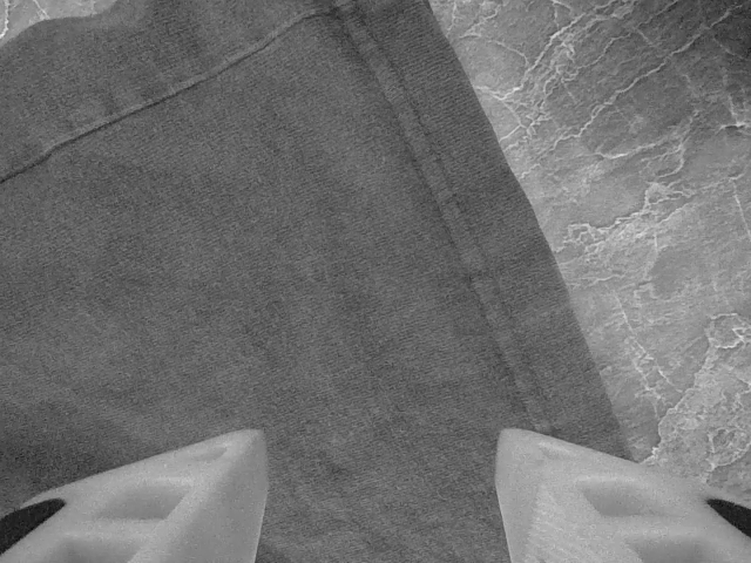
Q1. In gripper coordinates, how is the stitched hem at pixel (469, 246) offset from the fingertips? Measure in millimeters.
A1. 24 to the right; 25 up; 49 forward

